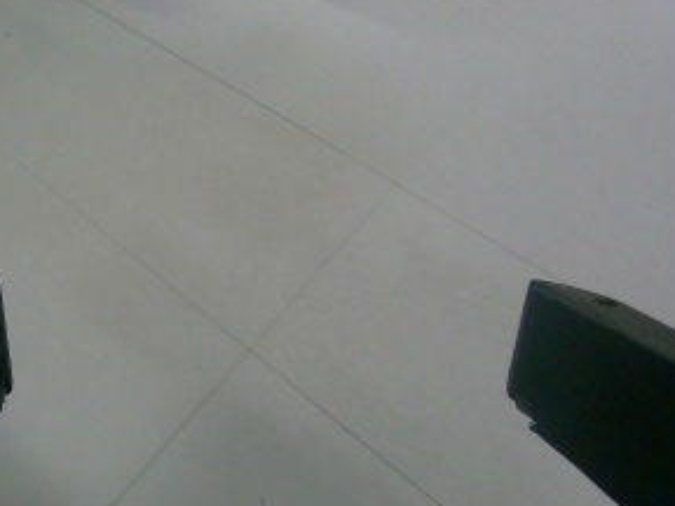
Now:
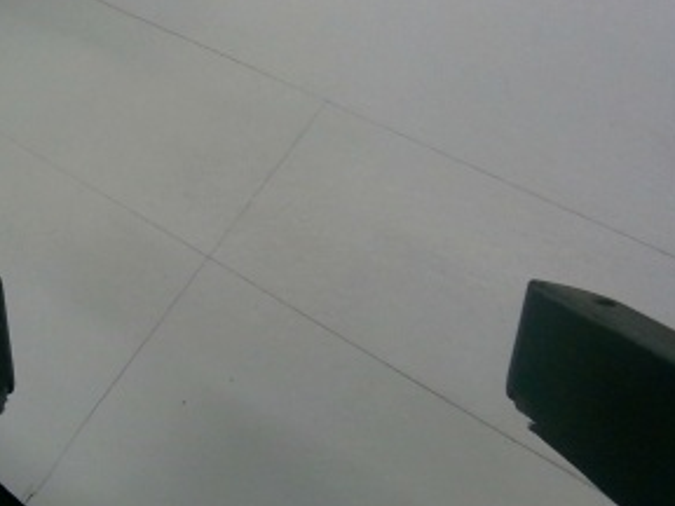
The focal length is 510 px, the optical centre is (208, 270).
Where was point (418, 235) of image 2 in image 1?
[488, 351]
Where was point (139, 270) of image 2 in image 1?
[170, 353]
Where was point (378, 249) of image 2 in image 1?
[441, 362]
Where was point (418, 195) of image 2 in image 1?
[491, 303]
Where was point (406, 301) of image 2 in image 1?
[469, 429]
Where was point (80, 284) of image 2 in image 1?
[105, 361]
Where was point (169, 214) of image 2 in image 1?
[210, 291]
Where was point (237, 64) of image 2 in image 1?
[299, 128]
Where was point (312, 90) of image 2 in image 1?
[380, 166]
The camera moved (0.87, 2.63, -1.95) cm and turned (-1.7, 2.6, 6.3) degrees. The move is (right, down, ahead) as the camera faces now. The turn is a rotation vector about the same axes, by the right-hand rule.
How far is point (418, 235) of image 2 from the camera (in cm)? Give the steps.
Same point in image 1: (488, 351)
Lens distortion: small
Corrected for the turn = (488, 351) rotated by (1.7, -2.6, -6.3) degrees = (464, 305)
Shift in y = 305 - 235 = 70 px
Pixels from centre = 305 - 270 = 35 px
Depth = (focal length * move down - pixels from centre * move ahead) / shift = (510 * 2.63 - 35 * (-1.95)) / 70 = (1341.3 - (-68.25)) / 70 = 1409.55 / 70 = 20.1 cm
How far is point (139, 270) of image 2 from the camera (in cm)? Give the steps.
Same point in image 1: (170, 353)
Lens distortion: small
Corrected for the turn = (170, 353) rotated by (1.7, -2.6, -6.3) degrees = (155, 343)
Shift in y = 343 - 270 = 73 px
Pixels from centre = 343 - 270 = 73 px
Depth = (focal length * move down - pixels from centre * move ahead) / shift = (510 * 2.63 - 73 * (-1.95)) / 73 = (1341.3 - (-142.35)) / 73 = 1483.65 / 73 = 20.3 cm
